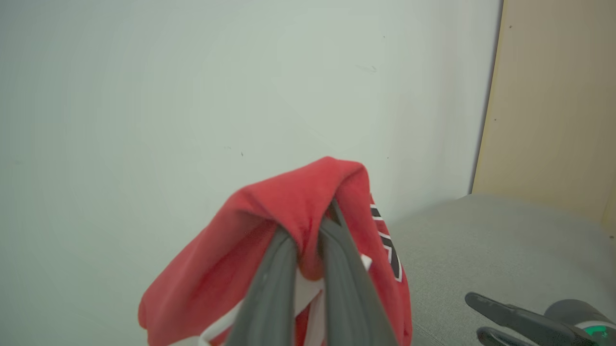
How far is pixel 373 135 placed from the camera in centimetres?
82.1

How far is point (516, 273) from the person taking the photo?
0.541 m

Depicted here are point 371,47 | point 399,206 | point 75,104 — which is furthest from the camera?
point 399,206

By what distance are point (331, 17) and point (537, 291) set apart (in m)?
0.817

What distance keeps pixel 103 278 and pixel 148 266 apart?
0.250 feet

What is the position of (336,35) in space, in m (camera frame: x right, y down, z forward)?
(0.076, -0.409, 0.638)

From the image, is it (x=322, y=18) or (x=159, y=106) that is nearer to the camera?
(x=159, y=106)

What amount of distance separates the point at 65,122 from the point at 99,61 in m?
0.114

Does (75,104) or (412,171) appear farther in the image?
(412,171)

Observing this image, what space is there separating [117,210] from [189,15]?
390 millimetres

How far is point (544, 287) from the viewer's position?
0.492m

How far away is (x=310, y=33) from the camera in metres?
0.589

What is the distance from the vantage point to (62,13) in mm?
321

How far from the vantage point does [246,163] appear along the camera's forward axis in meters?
0.560

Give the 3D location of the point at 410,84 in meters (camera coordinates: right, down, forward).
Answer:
(0.386, -0.376, 0.879)

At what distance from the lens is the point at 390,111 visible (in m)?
0.845

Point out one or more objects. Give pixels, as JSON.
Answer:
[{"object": "beige panel", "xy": [553, 96]}]

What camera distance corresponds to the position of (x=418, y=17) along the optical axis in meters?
0.821
